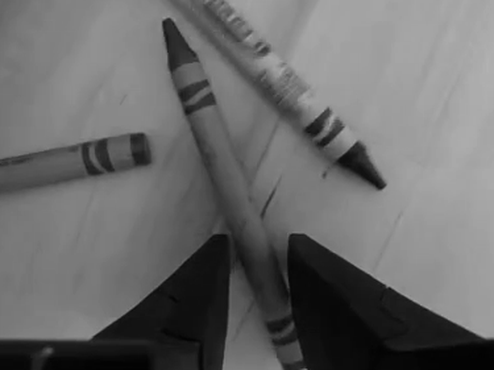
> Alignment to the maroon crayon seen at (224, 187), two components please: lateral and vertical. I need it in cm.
left: 0.9, up: 1.8
